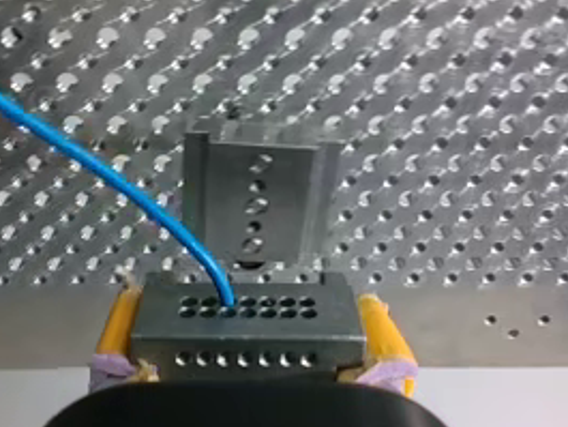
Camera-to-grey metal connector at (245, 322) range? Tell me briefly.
About 5 inches from the camera.
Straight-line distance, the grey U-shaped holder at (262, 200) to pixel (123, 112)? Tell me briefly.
5 inches
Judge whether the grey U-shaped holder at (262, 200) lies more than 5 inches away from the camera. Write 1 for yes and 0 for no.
1
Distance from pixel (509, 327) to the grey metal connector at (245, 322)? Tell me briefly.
About 12 inches.
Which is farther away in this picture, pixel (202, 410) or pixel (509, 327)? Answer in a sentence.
Pixel (509, 327) is further away.
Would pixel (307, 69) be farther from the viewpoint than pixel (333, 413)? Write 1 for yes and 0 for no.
1
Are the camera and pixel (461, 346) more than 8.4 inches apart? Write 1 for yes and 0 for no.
1
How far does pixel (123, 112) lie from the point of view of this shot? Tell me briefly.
Roughly 11 inches from the viewpoint.
